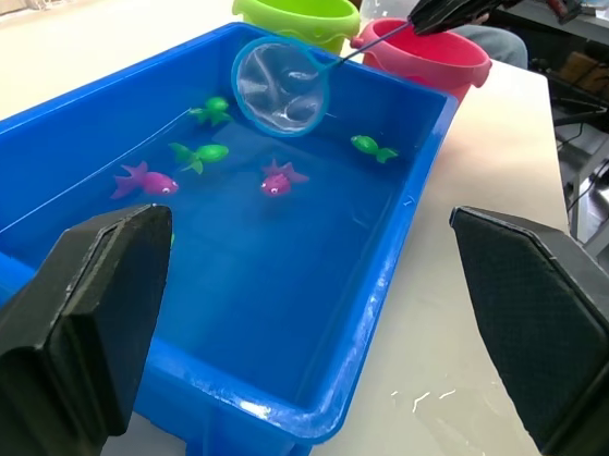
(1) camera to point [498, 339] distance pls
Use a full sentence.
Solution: Point [498, 339] has a depth from the camera of 8.1 centimetres.
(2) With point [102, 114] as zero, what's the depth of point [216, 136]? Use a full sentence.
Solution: The offset in depth of point [216, 136] relative to point [102, 114] is 10.3 centimetres.
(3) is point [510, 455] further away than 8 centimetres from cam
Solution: yes
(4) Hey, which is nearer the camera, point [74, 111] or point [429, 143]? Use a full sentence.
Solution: Of point [74, 111] and point [429, 143], nearest the camera position is point [74, 111].
